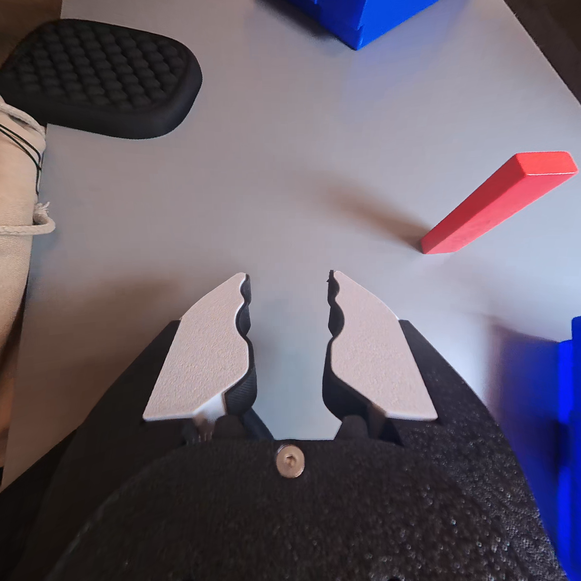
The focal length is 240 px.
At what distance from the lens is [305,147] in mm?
238

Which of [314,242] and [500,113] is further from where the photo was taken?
[500,113]

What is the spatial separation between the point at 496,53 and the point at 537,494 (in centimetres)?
44.6

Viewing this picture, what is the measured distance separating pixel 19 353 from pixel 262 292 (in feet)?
0.576

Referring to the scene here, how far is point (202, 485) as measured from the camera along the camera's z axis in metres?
0.046

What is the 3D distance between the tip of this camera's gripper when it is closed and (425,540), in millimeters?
118

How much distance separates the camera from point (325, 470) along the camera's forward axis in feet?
0.158

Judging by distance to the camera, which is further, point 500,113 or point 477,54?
point 477,54

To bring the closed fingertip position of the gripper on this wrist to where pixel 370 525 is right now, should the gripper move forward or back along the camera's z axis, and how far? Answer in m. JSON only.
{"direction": "back", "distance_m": 0.103}

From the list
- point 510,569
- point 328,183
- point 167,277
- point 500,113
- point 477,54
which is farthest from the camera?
point 477,54

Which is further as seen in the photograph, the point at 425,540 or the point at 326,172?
the point at 326,172

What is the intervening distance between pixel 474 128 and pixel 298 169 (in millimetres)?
194

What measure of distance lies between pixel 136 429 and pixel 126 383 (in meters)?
0.016

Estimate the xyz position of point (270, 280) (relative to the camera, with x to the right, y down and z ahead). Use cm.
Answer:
(-1.6, -0.8, 19.6)

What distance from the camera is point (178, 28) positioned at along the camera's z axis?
28.4 centimetres

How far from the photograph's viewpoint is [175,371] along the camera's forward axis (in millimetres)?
73

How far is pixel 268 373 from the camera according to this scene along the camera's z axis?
0.573 feet

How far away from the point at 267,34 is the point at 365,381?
39.7 cm

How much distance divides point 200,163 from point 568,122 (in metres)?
0.390

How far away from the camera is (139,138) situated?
233mm

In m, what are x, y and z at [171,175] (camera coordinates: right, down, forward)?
(-0.109, -0.105, 0.223)

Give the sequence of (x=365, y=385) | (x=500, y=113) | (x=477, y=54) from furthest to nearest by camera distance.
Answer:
(x=477, y=54) > (x=500, y=113) > (x=365, y=385)

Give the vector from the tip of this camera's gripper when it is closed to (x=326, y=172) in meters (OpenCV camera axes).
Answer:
(0.035, -0.104, 0.087)

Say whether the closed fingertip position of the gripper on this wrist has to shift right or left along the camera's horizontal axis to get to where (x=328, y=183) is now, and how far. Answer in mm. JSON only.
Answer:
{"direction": "right", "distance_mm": 36}

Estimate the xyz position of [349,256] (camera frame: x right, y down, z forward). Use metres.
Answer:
(0.050, -0.029, 0.206)

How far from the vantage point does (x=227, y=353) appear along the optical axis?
79mm

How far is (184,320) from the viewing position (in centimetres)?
9.3
